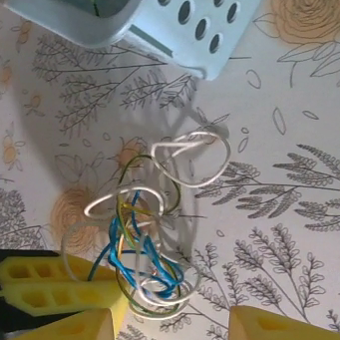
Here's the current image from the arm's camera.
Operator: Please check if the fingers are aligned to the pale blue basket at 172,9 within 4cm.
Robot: No
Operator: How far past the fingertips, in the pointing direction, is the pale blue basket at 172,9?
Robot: 8.0cm
